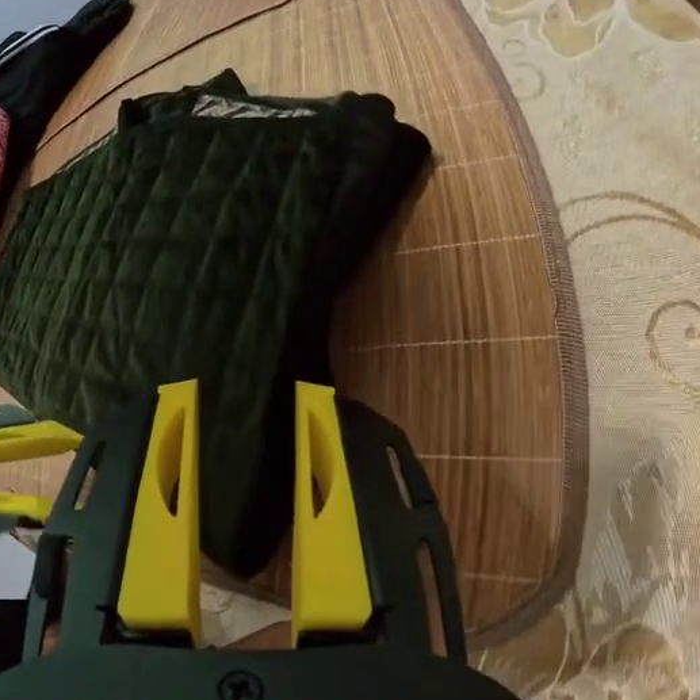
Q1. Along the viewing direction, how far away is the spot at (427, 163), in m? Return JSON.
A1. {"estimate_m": 0.285}

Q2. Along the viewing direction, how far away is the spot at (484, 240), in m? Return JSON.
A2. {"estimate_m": 0.254}

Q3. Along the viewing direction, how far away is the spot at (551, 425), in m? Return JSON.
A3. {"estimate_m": 0.208}

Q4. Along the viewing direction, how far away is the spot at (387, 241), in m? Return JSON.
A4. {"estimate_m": 0.278}

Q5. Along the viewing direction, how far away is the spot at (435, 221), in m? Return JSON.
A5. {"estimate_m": 0.270}

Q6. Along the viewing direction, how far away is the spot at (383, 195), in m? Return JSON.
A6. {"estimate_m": 0.261}

